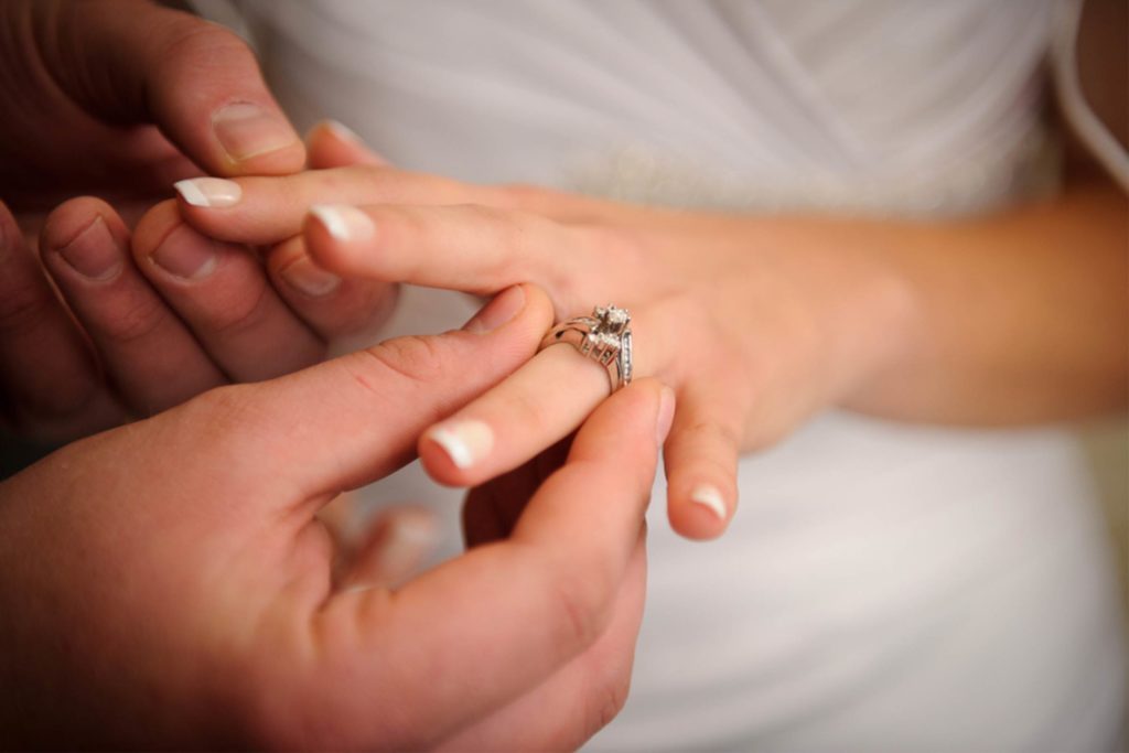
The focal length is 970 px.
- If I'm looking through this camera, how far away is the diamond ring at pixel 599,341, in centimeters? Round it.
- 21cm
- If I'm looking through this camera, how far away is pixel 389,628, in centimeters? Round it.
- 16cm
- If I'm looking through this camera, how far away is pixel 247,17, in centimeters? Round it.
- 30cm
